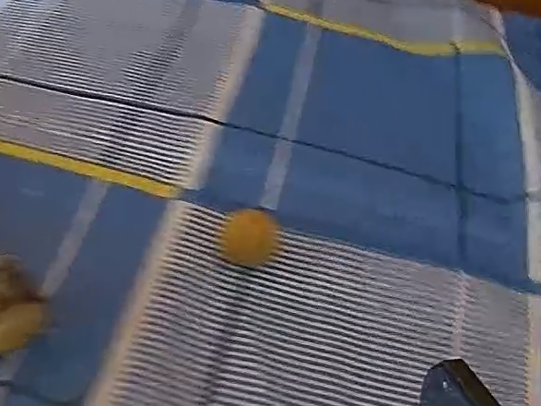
**Question:** Can you estimate how wide the small round yellow fruit seen at (248, 234) actually is? Round it.
**Answer:** 2 cm

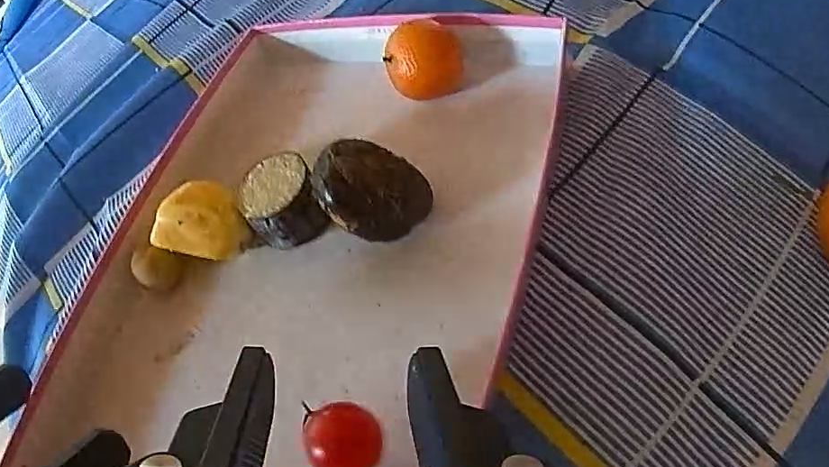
**Question:** Can you estimate how wide the dark brown fruit seen at (368, 189) actually is? Round it.
**Answer:** 5 cm

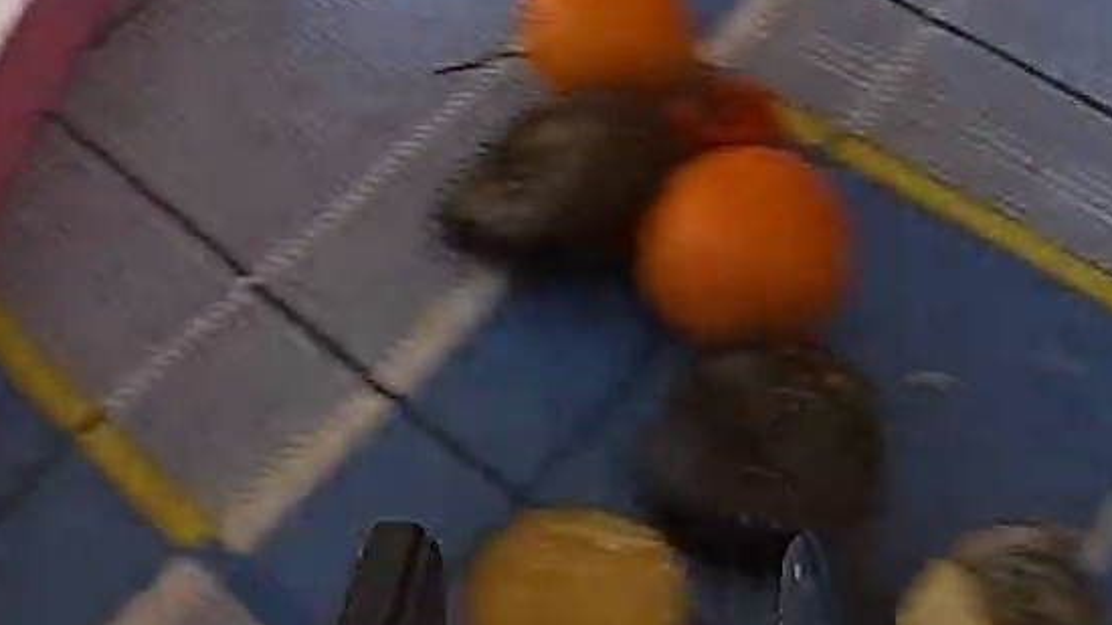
**Question:** Can you estimate how wide the dark wrinkled fruit seen at (765, 441) actually is? Round it.
**Answer:** 4 cm

